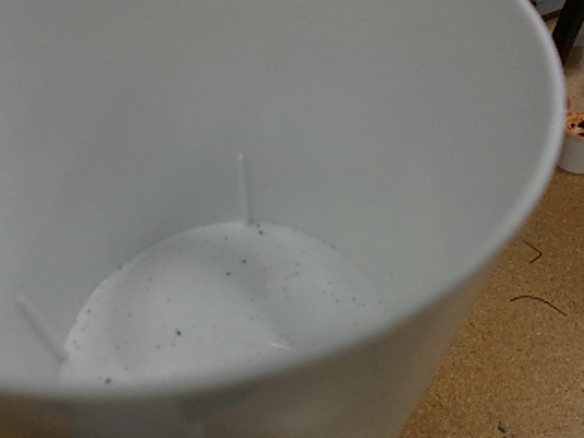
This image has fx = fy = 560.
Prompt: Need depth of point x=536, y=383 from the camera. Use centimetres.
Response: Somewhere near 36.9 centimetres.

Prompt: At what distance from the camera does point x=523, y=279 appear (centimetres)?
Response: About 43.2 centimetres.

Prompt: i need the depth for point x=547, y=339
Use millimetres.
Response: Somewhere near 393 millimetres.

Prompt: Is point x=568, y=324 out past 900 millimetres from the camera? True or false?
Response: false

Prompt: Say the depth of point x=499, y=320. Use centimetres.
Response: I'd estimate 40.6 centimetres.

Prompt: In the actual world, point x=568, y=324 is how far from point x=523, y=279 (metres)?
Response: Best guess: 0.046 metres.

